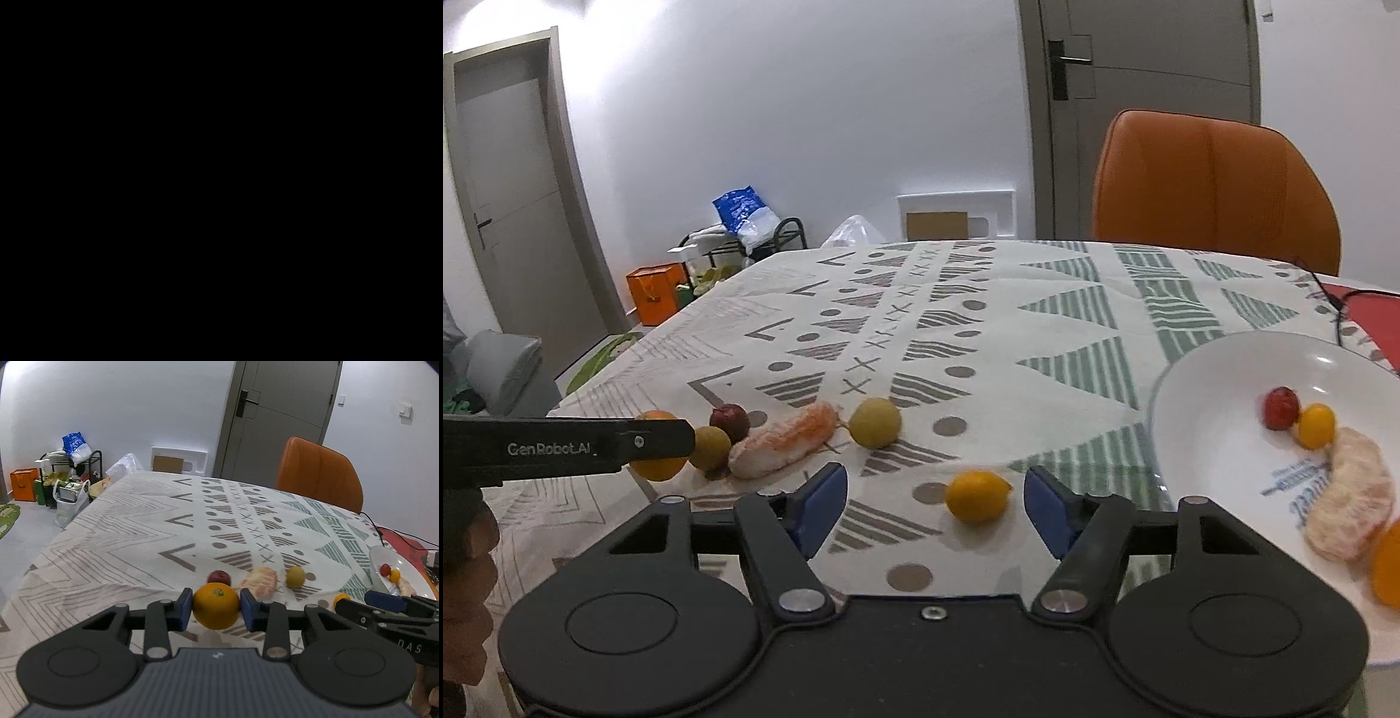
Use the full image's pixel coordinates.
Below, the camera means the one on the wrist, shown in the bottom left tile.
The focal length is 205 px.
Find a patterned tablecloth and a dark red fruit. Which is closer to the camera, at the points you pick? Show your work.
Patterned tablecloth: pixel (123, 537), depth ~ 24.7 cm
Dark red fruit: pixel (218, 577), depth ~ 20.6 cm
Depths: 20.6 < 24.7
Closer to the camera: dark red fruit
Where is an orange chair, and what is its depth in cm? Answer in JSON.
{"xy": [319, 473], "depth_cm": 75.2}
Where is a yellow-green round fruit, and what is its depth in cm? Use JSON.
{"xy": [295, 577], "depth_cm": 22.8}
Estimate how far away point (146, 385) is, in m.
1.14
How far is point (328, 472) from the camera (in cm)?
74.9
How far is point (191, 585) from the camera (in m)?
0.21
